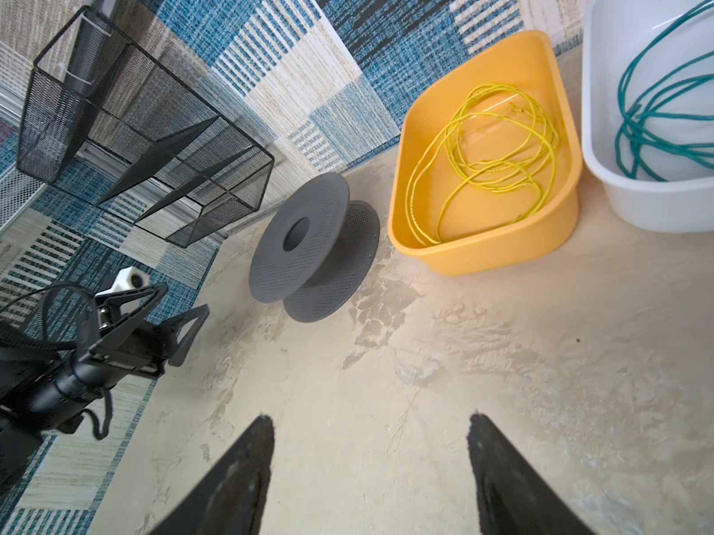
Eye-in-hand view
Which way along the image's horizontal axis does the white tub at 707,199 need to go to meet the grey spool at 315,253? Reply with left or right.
left
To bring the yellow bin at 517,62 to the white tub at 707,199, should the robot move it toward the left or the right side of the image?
right
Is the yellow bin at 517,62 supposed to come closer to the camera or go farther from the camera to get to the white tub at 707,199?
closer
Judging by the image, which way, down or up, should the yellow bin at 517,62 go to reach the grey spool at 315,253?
down
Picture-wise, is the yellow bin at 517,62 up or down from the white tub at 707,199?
up
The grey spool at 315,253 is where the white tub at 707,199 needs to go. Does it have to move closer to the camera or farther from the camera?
farther
